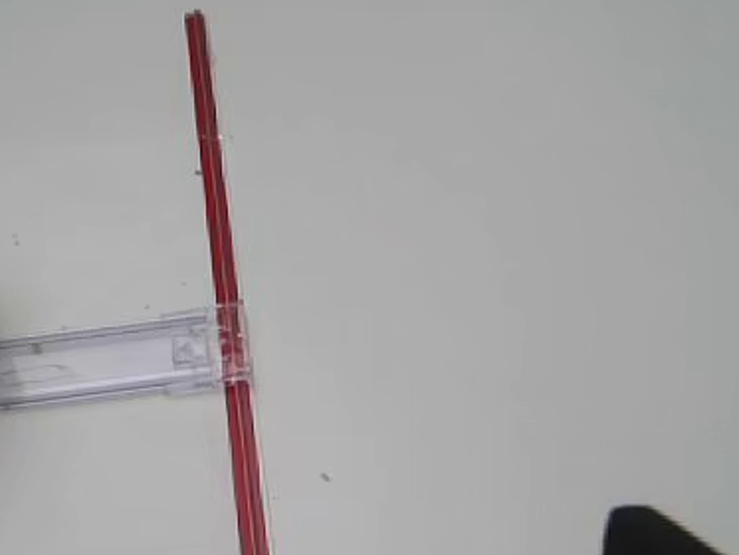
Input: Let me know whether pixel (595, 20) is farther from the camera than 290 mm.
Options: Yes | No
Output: Yes
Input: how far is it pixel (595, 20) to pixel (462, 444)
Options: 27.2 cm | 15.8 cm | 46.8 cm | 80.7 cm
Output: 27.2 cm
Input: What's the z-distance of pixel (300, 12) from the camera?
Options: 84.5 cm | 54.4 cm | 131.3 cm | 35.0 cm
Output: 54.4 cm
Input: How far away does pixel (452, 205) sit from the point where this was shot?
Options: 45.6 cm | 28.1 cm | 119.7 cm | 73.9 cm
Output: 45.6 cm
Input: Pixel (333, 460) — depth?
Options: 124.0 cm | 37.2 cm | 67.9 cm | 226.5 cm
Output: 37.2 cm
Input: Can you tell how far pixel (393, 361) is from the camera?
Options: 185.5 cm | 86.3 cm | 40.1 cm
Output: 40.1 cm
